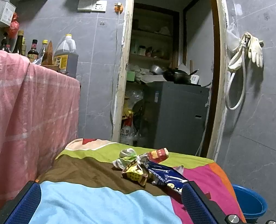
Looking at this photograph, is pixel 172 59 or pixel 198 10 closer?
pixel 198 10

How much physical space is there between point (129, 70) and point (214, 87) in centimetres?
129.1

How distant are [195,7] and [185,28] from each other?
376 millimetres

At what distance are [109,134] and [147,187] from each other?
26.36 inches

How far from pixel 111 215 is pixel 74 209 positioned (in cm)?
6.0

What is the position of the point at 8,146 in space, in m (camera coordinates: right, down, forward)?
(-0.221, 0.053, 0.220)

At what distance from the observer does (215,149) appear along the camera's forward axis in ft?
3.653

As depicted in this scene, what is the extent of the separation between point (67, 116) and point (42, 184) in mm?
383

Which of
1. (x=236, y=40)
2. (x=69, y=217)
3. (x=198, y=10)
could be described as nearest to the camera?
(x=69, y=217)

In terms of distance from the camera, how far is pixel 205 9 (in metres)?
1.550

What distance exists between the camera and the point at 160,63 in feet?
7.550

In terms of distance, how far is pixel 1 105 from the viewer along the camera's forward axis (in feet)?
0.562

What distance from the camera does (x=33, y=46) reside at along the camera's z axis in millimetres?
773

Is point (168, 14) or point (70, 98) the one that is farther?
point (168, 14)

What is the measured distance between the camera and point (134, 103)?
2.064 meters

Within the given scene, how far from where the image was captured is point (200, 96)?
57.73 inches

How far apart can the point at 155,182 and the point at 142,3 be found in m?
2.507

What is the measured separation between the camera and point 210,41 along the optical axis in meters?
1.522

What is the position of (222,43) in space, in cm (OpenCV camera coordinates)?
(64.7, -52.3, 107.2)

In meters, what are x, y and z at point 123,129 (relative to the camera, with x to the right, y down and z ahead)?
(-0.165, 0.206, 1.906)

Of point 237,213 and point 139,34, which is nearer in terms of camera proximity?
point 237,213

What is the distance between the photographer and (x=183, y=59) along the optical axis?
215.7 cm

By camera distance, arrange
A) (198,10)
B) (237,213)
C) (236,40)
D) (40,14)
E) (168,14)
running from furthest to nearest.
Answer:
(168,14) > (198,10) > (236,40) > (40,14) > (237,213)
